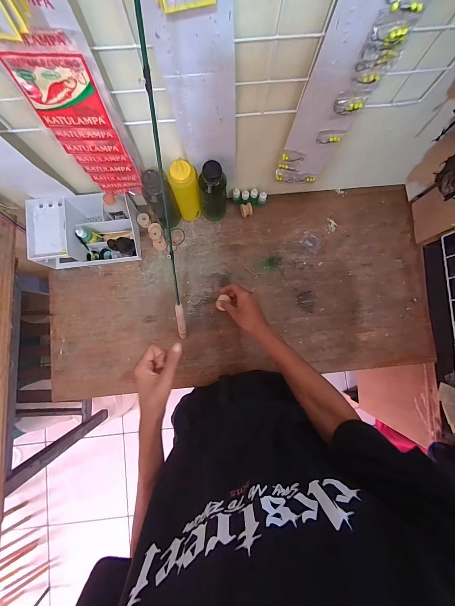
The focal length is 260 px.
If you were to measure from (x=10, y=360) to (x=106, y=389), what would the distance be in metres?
0.221

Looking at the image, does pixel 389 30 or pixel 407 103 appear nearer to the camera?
pixel 389 30

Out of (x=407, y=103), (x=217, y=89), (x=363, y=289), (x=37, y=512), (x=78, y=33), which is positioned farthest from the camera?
(x=37, y=512)

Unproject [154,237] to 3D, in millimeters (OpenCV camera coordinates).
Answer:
(-186, -167, 668)

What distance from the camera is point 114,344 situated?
0.671 metres

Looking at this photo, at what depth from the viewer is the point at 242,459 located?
35.0 centimetres

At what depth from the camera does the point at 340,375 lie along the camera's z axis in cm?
141.4

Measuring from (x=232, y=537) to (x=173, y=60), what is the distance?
1.742 feet

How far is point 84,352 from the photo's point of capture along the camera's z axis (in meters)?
0.662

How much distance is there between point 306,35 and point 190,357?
61.8 centimetres

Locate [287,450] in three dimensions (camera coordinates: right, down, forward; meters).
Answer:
(0.081, 0.199, 0.354)

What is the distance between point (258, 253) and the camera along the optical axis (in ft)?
2.313

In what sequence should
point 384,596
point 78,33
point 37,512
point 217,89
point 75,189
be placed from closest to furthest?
point 384,596 < point 78,33 < point 217,89 < point 75,189 < point 37,512

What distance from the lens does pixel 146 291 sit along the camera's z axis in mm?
692

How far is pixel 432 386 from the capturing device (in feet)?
2.535

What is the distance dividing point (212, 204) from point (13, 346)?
0.585m

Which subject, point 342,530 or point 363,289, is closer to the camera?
point 342,530

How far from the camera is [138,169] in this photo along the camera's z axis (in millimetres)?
533

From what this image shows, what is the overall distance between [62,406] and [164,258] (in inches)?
27.38

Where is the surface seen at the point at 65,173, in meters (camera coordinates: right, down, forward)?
(-0.349, -0.280, 0.567)

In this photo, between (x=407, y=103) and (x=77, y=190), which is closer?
(x=407, y=103)

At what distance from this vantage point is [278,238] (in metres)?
0.711

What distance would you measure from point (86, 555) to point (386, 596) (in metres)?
1.732
